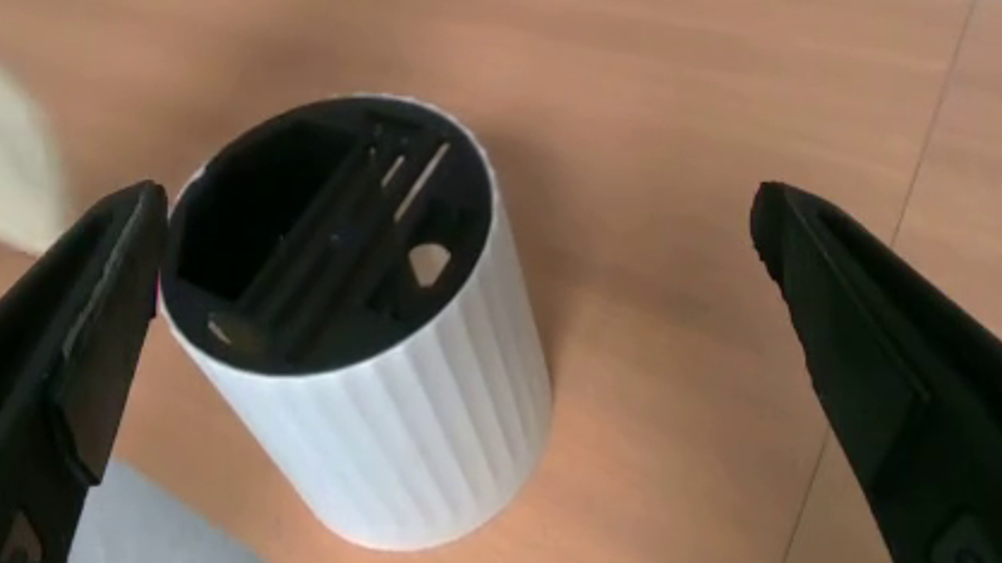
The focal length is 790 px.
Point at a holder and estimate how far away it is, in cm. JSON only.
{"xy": [387, 439], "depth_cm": 33.0}
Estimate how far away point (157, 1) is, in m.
0.91
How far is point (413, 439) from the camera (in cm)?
33.5
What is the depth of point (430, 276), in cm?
32.2
